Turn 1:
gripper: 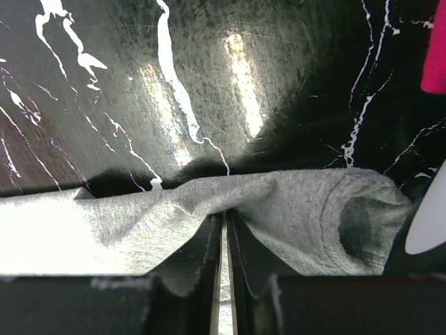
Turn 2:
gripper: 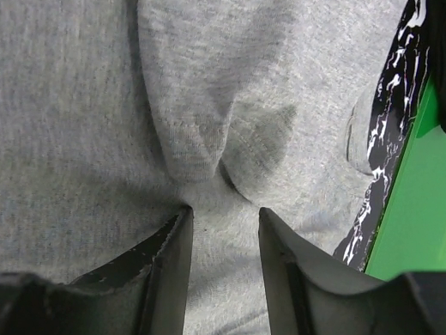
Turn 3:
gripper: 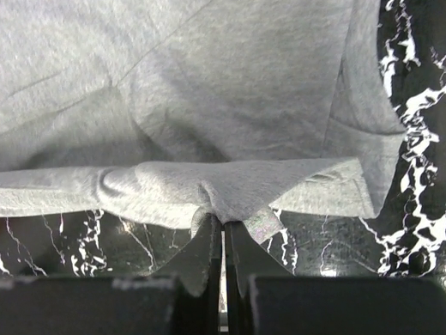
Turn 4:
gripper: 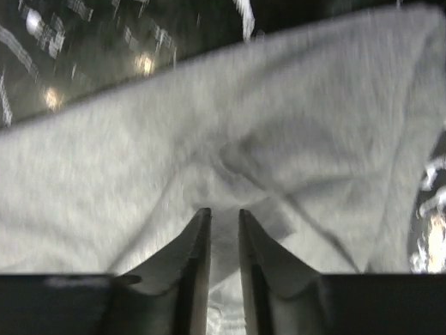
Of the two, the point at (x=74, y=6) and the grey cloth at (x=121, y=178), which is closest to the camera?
the point at (x=74, y=6)

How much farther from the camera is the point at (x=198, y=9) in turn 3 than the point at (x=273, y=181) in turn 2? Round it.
8 cm

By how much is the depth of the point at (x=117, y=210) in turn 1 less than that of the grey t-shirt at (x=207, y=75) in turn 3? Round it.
11 cm

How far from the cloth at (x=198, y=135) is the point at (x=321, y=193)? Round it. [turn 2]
about 13 cm

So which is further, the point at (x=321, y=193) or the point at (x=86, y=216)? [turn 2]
the point at (x=321, y=193)

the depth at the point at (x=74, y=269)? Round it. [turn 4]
about 23 cm

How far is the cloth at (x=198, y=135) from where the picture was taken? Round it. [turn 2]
about 13 cm

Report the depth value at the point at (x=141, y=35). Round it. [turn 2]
about 12 cm

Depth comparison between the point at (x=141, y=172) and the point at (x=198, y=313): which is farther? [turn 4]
the point at (x=141, y=172)

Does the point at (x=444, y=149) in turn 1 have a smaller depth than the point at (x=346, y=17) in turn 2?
yes

